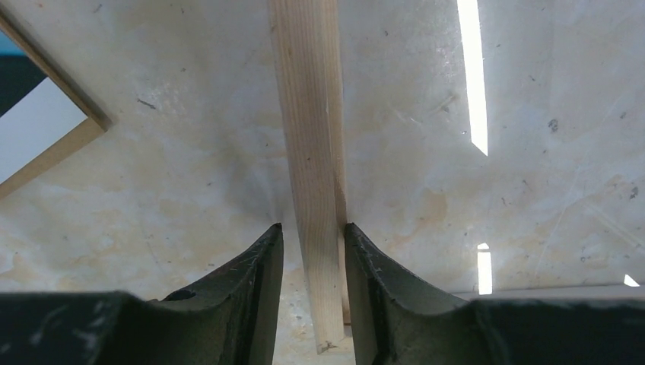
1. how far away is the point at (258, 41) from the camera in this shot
Roughly 0.112 metres from the viewpoint.
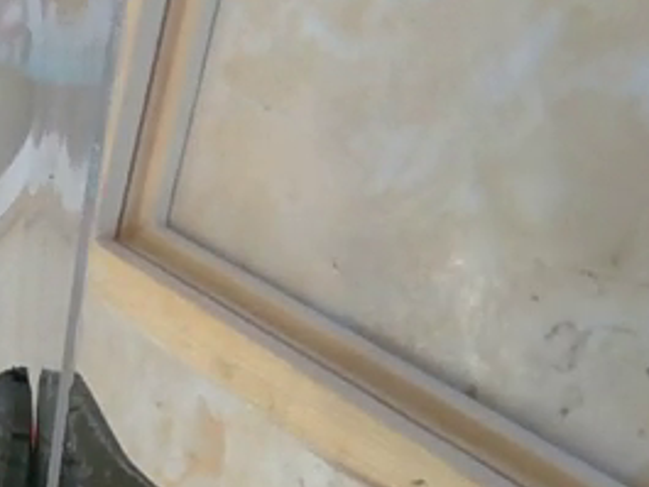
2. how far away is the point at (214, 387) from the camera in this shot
Roughly 0.272 metres from the viewpoint.
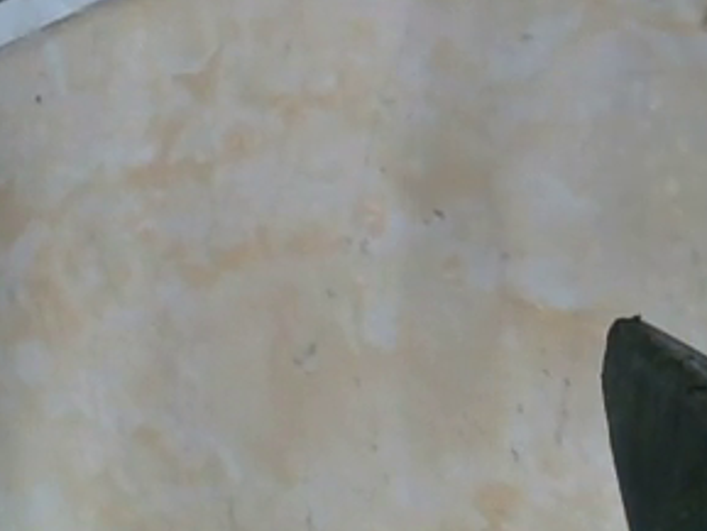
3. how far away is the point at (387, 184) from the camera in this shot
Roughly 0.274 metres from the viewpoint.
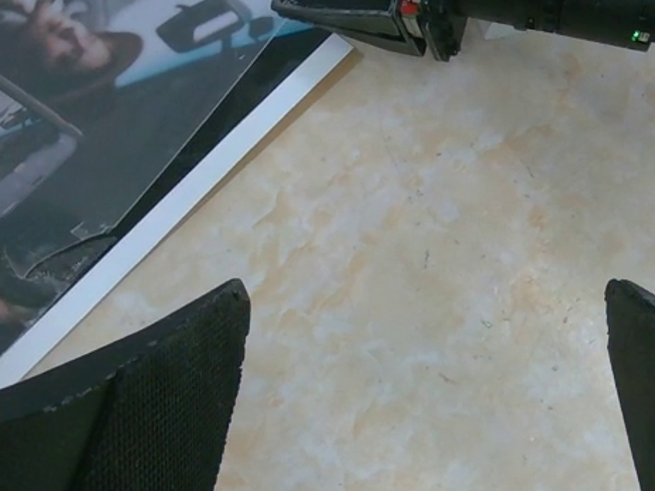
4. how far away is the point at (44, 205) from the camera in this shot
Roughly 0.370 metres from the viewpoint.
